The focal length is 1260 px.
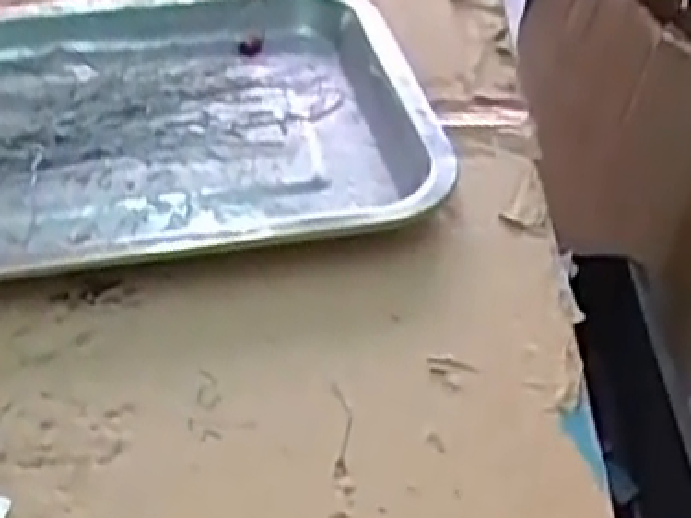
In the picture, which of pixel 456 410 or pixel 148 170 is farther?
pixel 148 170

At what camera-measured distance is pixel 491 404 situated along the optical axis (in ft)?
1.52

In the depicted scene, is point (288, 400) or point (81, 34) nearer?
point (288, 400)

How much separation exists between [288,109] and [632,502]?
2.599 feet

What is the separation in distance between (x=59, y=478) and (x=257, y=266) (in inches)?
4.90

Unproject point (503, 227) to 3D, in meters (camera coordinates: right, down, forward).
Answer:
(0.068, -0.013, 0.542)

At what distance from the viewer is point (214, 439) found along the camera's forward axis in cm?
44.6

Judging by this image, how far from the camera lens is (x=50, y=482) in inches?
16.86

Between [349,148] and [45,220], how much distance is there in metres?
0.14

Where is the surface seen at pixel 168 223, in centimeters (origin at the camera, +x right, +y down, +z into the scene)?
(-7.5, -1.5, 53.0)

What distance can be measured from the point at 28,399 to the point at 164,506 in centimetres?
7.2

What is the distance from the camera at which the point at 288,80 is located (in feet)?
2.06

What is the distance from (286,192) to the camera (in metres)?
0.55

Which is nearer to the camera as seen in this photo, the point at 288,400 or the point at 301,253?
the point at 288,400

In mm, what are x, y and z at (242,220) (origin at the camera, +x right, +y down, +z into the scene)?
(-44, -16, 534)

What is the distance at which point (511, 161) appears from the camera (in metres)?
0.56

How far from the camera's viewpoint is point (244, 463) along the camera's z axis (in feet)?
1.44

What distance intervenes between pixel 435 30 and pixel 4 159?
235mm

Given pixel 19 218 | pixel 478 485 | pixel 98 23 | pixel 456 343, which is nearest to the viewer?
pixel 478 485

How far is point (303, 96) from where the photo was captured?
612 millimetres

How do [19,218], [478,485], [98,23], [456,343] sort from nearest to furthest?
[478,485] → [456,343] → [19,218] → [98,23]

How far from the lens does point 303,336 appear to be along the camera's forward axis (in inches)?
18.93

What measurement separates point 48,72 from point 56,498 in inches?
10.57
